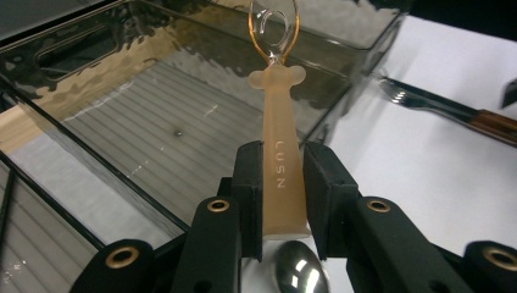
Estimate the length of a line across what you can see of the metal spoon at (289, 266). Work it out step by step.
Actual size ≈ 3.2 cm
Edges: (273, 266), (321, 266)
Apparent size = 321 - 273 = 48 px
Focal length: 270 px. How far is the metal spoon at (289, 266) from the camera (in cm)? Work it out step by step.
Distance from the camera = focal length × actual size / apparent size = 270 × 3.2 / 48 = 18.0 cm
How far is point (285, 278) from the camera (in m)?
0.165
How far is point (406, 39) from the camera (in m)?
0.372
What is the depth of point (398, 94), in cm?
29.7
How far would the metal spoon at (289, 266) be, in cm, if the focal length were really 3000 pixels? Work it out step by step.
Distance from the camera = focal length × actual size / apparent size = 3000 × 3.2 / 48 = 200.0 cm
